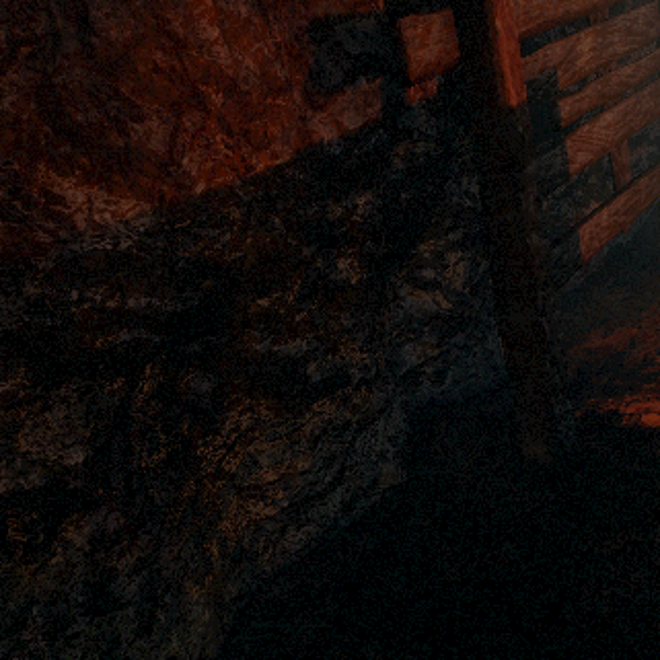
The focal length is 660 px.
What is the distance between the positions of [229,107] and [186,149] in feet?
0.79

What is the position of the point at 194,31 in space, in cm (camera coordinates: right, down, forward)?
(-51, -107, 255)

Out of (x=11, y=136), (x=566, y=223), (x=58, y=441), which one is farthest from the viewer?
(x=566, y=223)

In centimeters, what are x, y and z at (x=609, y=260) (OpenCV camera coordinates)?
(245, -57, 615)

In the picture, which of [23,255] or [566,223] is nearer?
[23,255]

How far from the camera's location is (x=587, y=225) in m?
4.25

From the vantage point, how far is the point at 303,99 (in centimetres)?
311

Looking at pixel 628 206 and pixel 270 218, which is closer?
pixel 270 218

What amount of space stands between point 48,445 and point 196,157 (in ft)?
4.14

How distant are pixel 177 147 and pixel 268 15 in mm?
680

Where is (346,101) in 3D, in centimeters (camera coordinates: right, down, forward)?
(6, -104, 325)

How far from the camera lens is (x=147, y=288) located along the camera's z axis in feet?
8.88

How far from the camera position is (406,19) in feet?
9.46

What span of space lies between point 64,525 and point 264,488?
128cm

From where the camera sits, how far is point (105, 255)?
2538 mm

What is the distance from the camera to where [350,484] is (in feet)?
12.5

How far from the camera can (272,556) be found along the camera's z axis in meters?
3.52

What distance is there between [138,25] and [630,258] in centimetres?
495

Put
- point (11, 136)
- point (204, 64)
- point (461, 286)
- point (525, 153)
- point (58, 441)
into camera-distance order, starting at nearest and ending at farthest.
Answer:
point (11, 136), point (58, 441), point (204, 64), point (525, 153), point (461, 286)

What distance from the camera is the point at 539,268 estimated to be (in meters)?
3.46

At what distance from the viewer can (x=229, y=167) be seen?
9.15 ft

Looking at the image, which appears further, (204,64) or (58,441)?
(204,64)

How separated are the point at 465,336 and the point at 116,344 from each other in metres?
2.71
